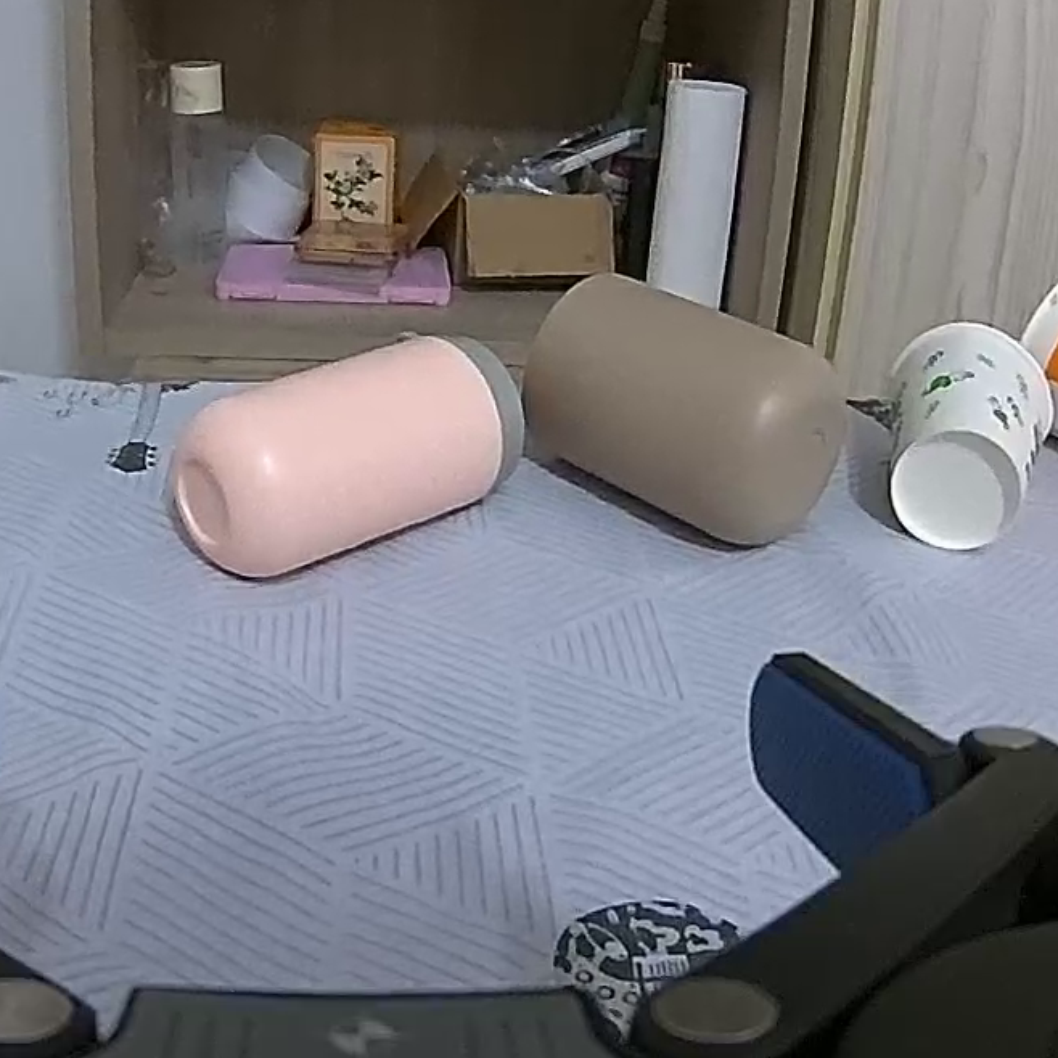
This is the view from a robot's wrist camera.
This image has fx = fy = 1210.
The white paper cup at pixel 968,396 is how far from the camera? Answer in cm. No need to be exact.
41 centimetres
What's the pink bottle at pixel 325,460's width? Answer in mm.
58 millimetres
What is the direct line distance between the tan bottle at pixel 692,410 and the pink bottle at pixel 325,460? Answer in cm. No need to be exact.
13 centimetres
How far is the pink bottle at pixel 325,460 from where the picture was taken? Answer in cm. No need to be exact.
38 centimetres
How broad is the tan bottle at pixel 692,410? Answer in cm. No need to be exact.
7 centimetres
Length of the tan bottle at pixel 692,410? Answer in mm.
120 millimetres
